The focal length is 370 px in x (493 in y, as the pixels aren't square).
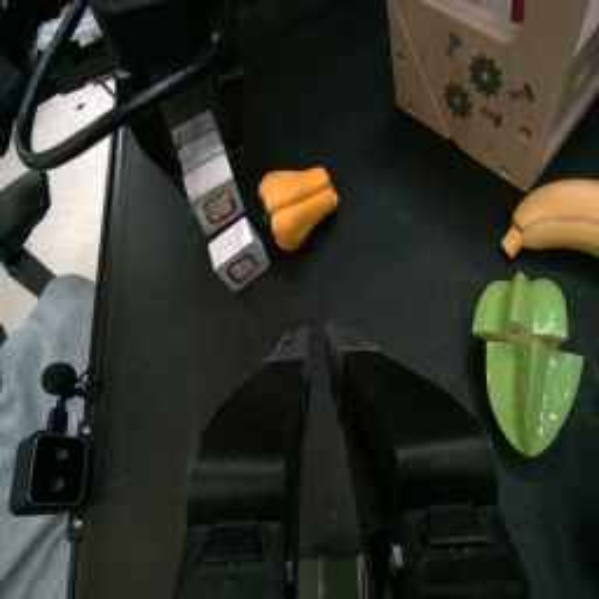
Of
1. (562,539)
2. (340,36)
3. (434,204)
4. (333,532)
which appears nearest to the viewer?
(562,539)

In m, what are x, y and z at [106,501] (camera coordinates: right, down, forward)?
(-0.160, 0.126, 0.303)

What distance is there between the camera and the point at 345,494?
0.791 feet

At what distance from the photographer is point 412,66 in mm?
288

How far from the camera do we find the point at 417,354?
10.03 inches

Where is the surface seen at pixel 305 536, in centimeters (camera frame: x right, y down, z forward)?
(0.4, 11.7, 24.1)

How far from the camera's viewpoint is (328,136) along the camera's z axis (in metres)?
0.352

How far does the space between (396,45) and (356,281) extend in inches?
5.68

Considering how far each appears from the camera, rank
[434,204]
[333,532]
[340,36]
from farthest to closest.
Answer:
[340,36]
[434,204]
[333,532]

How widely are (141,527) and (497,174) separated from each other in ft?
1.127

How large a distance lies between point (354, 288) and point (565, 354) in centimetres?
13.9

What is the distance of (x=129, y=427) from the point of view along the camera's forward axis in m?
0.320

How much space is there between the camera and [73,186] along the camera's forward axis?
169.3 centimetres

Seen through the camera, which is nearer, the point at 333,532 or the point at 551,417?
the point at 551,417

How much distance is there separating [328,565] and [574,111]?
276 millimetres

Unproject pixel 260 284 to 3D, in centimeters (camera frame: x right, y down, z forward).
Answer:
(-3.3, -1.1, 32.1)

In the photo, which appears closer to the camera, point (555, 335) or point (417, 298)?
point (555, 335)

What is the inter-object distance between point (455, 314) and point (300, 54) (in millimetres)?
284

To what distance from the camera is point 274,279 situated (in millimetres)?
318

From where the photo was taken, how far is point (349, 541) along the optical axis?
23.1 cm

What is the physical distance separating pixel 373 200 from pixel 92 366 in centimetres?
29.4

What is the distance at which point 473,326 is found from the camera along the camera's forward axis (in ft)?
0.742
